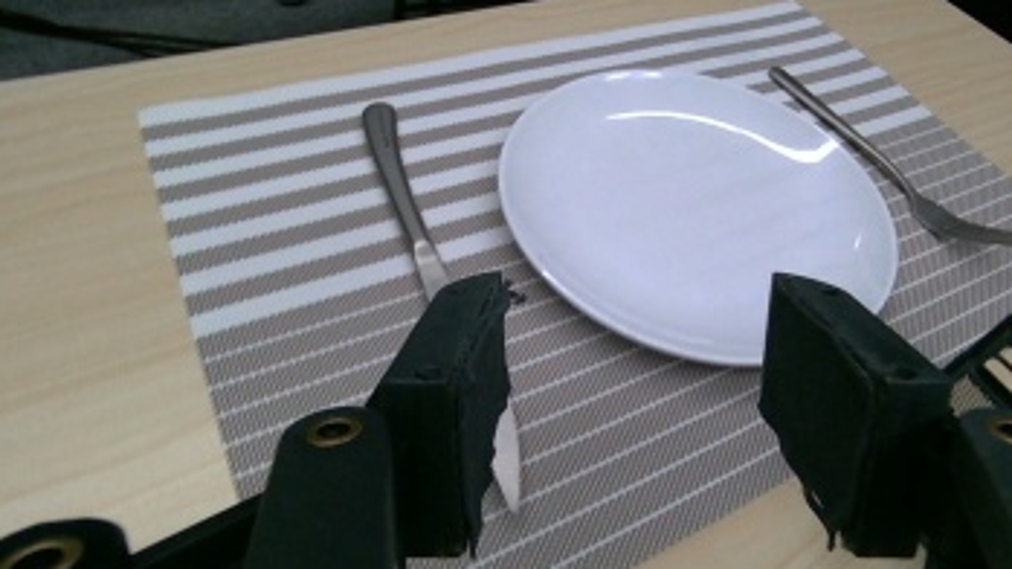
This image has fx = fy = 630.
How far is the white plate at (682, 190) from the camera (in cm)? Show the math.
Actual span: about 19.7 cm
Edges: (513, 125), (876, 306)
Span in the image = sqrt((876 - 513)^2 + (306 - 125)^2) = 406 px
Depth = focal length * actual span / span in the image = 630 * 19.7 / 406 = 30.6 cm
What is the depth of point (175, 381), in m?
0.235
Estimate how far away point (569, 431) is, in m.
0.246
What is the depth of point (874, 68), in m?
0.445
